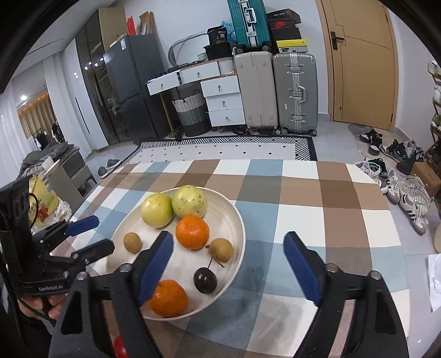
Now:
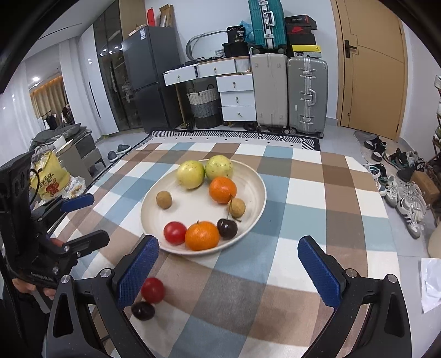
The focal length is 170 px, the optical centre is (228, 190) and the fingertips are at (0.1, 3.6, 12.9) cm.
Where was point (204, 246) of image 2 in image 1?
[169, 312]
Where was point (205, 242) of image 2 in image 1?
[170, 309]
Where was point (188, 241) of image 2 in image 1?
[152, 305]
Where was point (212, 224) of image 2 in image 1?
[178, 283]
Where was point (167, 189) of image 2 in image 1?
[134, 230]
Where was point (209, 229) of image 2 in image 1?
[171, 295]
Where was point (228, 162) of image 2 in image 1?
[197, 195]
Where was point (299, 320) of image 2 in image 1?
out of view
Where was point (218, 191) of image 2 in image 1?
[185, 237]
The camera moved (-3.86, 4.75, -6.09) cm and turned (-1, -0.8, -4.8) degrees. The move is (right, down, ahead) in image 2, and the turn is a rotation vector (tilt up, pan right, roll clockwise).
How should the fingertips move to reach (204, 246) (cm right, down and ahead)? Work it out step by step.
In image 1: (169, 312)
Lens distortion: too large to triangulate
Estimated depth ≈ 19.4 cm
Right of the camera ≈ -2.9 cm
Down from the camera ≈ 6.6 cm
Offset = (right, down, depth) - fingertips = (-2.9, 6.6, 19.4) - (0.1, 3.6, 12.9) = (-3.0, 3.0, 6.5) cm
Would the fingertips close on that exact spot? no
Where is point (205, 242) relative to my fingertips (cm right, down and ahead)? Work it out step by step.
In image 1: (170, 309)
Lens distortion: too large to triangulate
Estimated depth ≈ 19.4 cm
Right of the camera ≈ -2.7 cm
Down from the camera ≈ 6.2 cm
Offset = (right, down, depth) - fingertips = (-2.7, 6.2, 19.4) - (0.1, 3.6, 12.9) = (-2.8, 2.6, 6.5) cm
Would the fingertips close on that exact spot? no
